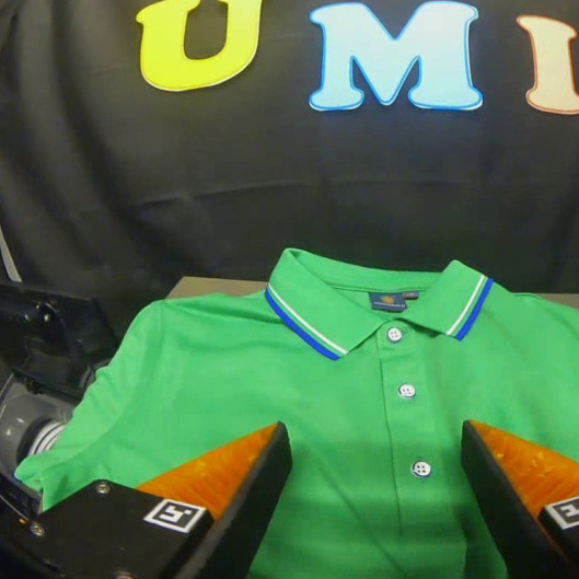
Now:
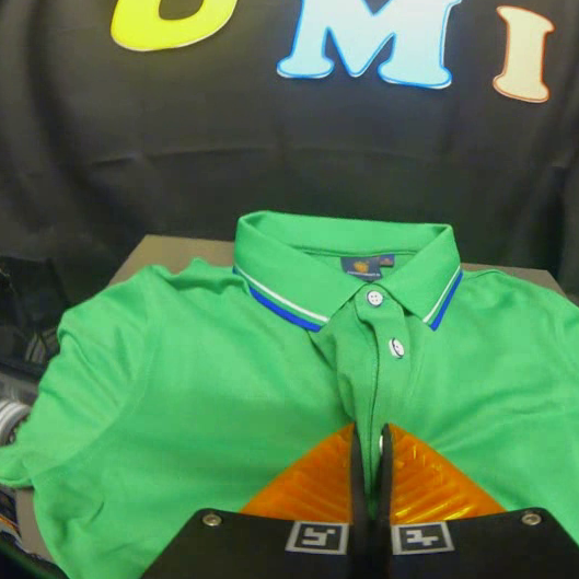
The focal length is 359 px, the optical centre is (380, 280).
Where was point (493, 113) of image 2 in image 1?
[530, 129]
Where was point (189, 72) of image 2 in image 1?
[225, 111]
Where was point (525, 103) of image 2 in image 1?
[562, 115]
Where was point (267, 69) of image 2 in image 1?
[300, 103]
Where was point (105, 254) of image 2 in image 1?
[160, 291]
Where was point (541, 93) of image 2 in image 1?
[576, 104]
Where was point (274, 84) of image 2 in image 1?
[308, 118]
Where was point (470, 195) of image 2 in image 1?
[517, 216]
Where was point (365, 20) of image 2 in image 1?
[387, 45]
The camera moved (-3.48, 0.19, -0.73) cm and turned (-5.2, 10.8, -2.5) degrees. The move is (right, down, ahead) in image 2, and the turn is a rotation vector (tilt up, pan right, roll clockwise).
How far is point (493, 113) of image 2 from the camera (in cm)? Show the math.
In image 1: (530, 129)
Lens distortion: too large to triangulate
Depth ≈ 68.5 cm
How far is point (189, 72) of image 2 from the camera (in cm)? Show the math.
In image 1: (225, 111)
Lens distortion: too large to triangulate
Depth ≈ 51.4 cm
